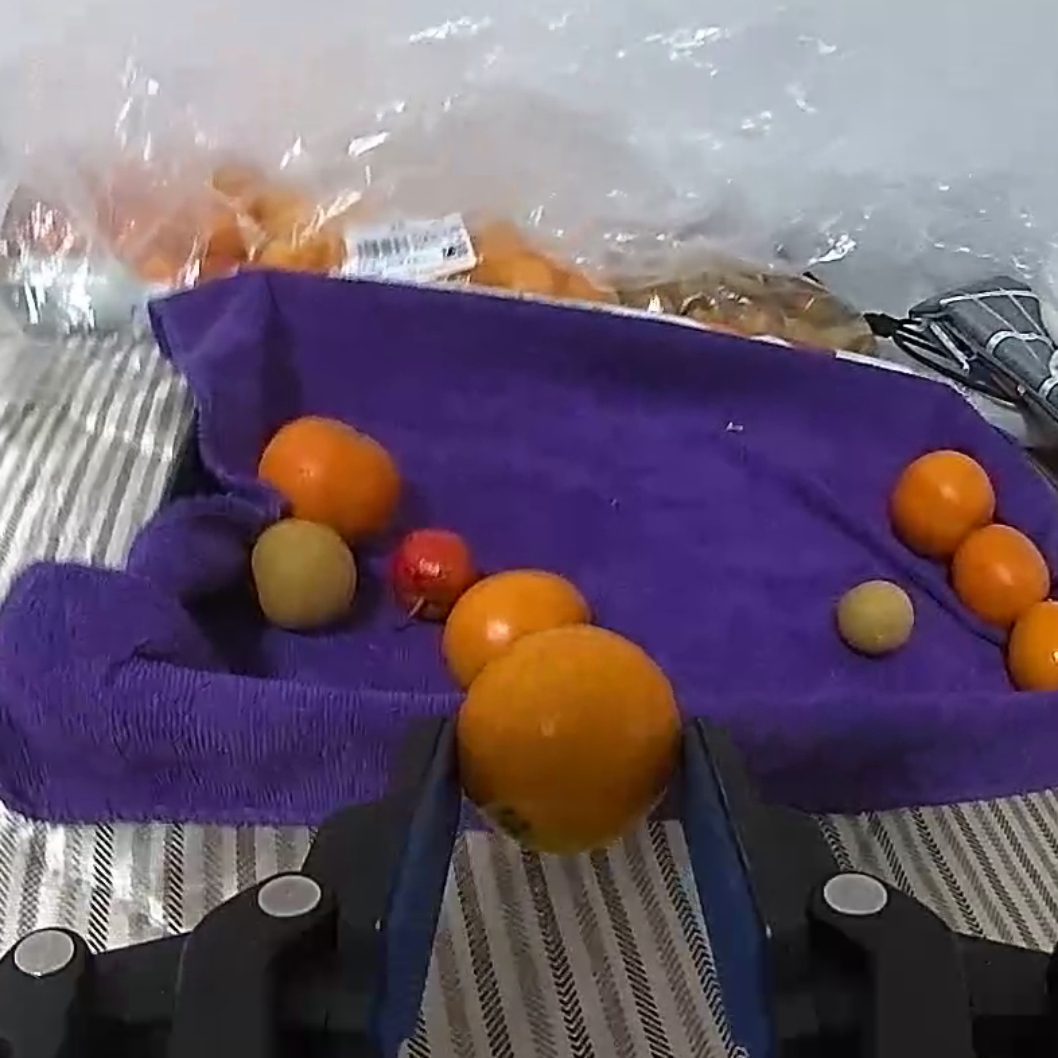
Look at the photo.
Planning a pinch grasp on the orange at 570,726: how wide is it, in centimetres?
Roughly 3.0 cm.

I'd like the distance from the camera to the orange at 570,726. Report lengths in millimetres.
Roughly 107 mm.

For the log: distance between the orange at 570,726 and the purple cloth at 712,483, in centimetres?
Roughly 21.2 cm.

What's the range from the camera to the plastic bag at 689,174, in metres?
Roughly 0.401 m.

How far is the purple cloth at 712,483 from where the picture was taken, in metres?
Roughly 0.308 m.

